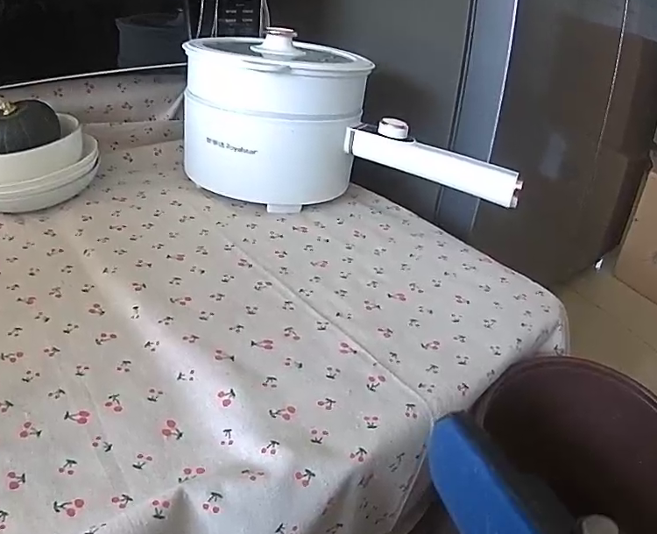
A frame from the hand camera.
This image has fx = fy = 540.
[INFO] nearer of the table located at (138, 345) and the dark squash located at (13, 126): The table
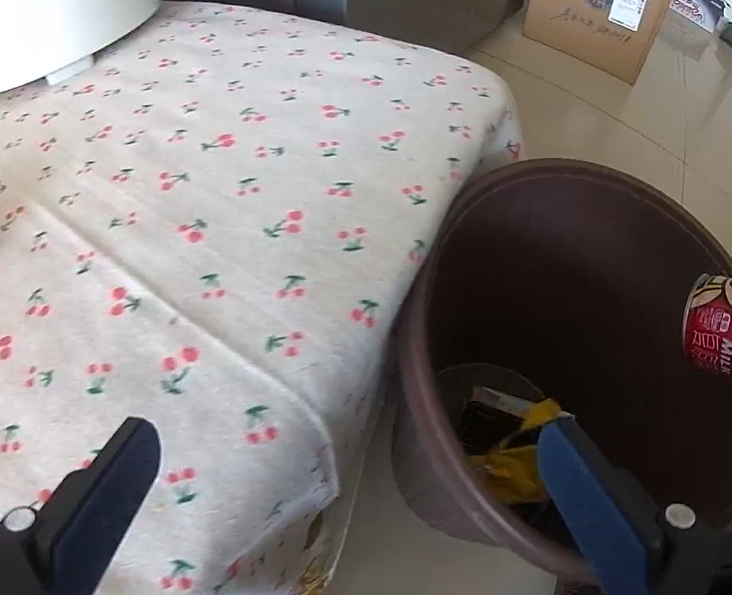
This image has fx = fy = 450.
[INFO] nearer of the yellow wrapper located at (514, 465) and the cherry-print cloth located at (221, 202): The cherry-print cloth
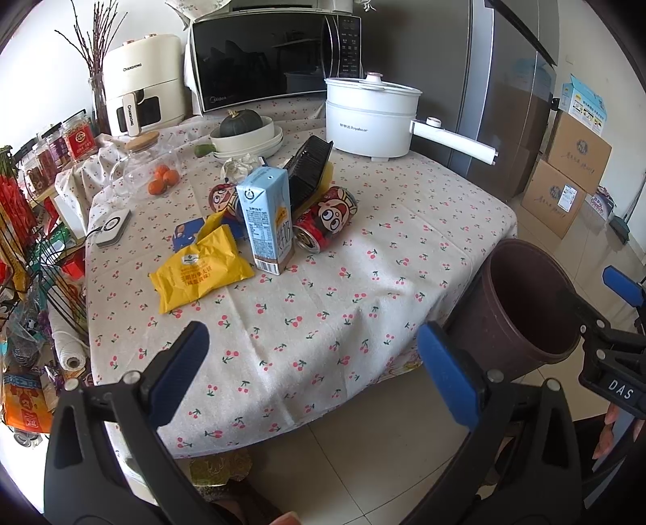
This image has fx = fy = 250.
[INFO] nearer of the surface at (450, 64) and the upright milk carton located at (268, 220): The upright milk carton located at (268, 220)
